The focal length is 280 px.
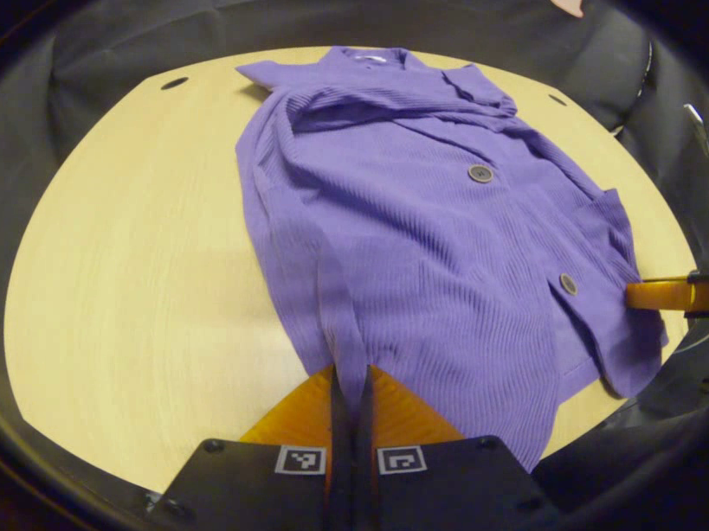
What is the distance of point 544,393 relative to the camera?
13.5 centimetres

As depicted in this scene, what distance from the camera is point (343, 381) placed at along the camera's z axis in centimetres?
12.9

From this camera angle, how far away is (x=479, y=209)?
0.677ft

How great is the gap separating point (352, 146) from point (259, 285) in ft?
0.545

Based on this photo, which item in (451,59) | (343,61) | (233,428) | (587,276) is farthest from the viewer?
(451,59)

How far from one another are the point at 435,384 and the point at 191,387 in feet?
0.499

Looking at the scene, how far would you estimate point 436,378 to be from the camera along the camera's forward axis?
0.145m

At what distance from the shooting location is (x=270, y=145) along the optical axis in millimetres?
211

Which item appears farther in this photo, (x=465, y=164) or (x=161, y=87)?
(x=161, y=87)

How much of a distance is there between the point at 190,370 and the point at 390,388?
0.126 meters

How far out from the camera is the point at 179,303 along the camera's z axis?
16.6 centimetres

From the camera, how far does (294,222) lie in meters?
0.183

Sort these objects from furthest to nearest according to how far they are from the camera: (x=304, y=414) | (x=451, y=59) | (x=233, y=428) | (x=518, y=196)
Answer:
(x=451, y=59) → (x=518, y=196) → (x=233, y=428) → (x=304, y=414)

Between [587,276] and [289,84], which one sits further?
[289,84]

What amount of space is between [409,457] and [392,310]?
10.6 cm

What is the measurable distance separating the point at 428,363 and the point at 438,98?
0.303m

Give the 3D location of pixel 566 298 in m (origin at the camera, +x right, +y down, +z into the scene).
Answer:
(0.165, 0.031, 0.168)

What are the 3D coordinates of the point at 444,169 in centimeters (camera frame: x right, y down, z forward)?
(8.1, -9.6, 22.4)

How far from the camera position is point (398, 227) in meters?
0.186

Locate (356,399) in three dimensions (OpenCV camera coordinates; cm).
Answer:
(0.1, 7.4, 12.1)

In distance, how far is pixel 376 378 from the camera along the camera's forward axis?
0.130 meters

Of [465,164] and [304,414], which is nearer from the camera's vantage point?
[304,414]

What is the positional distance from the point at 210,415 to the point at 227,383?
2.9 centimetres
